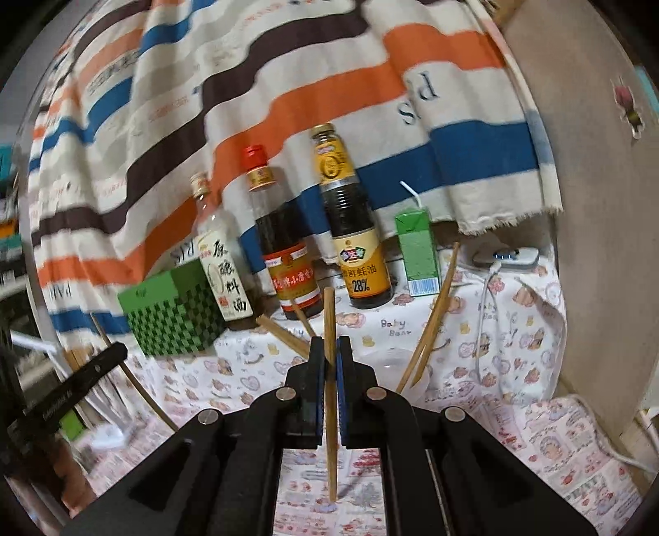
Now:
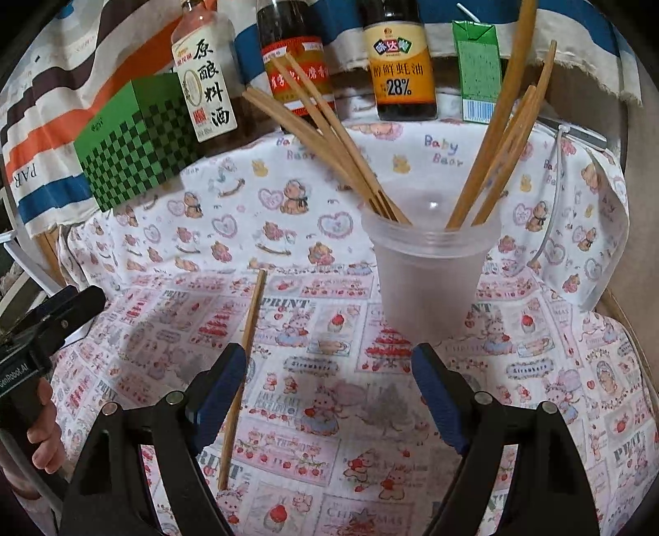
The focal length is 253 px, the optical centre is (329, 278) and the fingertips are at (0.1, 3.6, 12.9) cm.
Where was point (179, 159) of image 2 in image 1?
[211, 332]
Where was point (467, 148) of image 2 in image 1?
[412, 321]
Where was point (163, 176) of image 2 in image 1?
[202, 347]
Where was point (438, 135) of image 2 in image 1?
[390, 318]
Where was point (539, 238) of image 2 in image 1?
[488, 359]
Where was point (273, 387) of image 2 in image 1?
[294, 489]
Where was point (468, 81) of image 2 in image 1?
[409, 266]
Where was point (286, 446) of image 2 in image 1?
[304, 520]
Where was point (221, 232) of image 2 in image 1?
[248, 386]
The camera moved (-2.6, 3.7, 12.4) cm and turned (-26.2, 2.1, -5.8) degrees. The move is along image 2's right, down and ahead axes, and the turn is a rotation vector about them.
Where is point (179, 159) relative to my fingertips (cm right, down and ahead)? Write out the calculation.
Match in image 1: (211, 332)
Lens distortion: too large to triangulate
Depth by eye ~ 23.3 cm
Right of the camera ~ -17.5 cm
Down from the camera ~ -13.8 cm
From the fingertips = (right, down, depth) - fingertips = (-17.5, -13.8, 23.3) - (0.1, 3.6, 12.9) = (-17.6, -17.4, 10.4) cm
Would the fingertips close on that exact spot? no
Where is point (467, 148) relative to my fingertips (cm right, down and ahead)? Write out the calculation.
Match in image 1: (412, 321)
Lens distortion: too large to triangulate
Depth by eye ~ 17.5 cm
Right of the camera ~ 12.0 cm
Down from the camera ~ -11.3 cm
From the fingertips = (right, down, depth) - fingertips = (12.0, -11.3, 17.5) - (0.1, 3.6, 12.9) = (11.9, -14.9, 4.6) cm
Would the fingertips close on that exact spot? no
